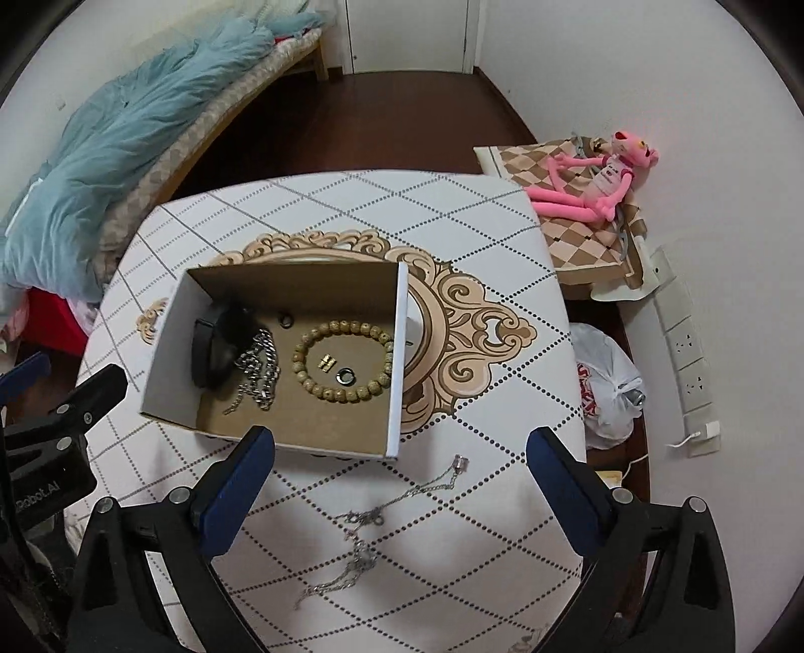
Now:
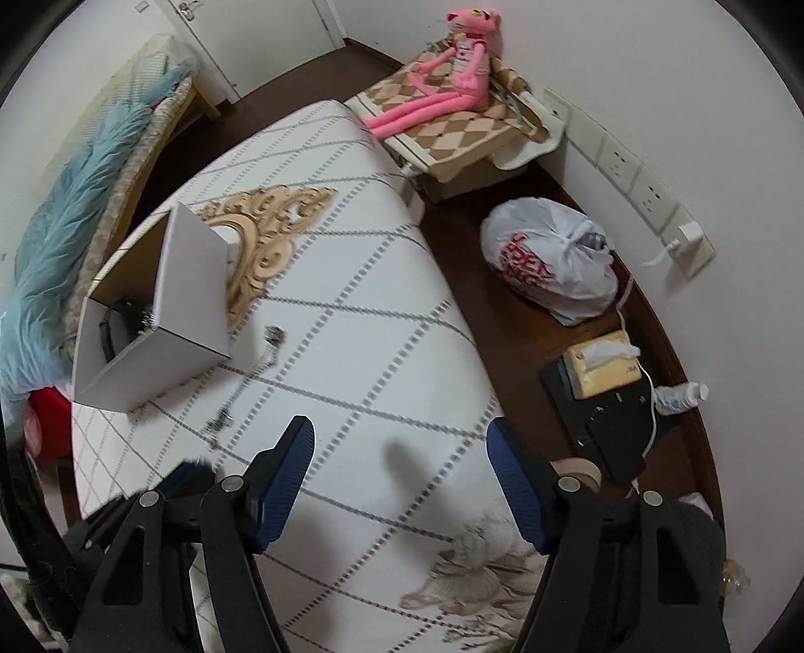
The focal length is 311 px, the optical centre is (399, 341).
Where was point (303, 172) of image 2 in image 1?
[500, 278]
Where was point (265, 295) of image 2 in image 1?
[452, 413]
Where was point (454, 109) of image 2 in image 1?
[576, 218]
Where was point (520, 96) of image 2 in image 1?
[636, 238]
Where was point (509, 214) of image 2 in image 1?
[577, 338]
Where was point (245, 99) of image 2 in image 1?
[357, 76]
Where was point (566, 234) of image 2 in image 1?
[618, 383]
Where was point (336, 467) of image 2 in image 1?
[480, 580]
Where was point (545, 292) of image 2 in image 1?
hidden
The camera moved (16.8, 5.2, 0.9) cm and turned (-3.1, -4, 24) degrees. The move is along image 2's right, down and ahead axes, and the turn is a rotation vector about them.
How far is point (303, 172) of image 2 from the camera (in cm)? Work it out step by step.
Same point in image 1: (500, 278)
Lens distortion: too large to triangulate
Depth ≈ 25.1 cm
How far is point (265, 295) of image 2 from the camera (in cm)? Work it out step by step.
Same point in image 1: (452, 413)
Lens distortion: too large to triangulate
Depth ≈ 21.2 cm
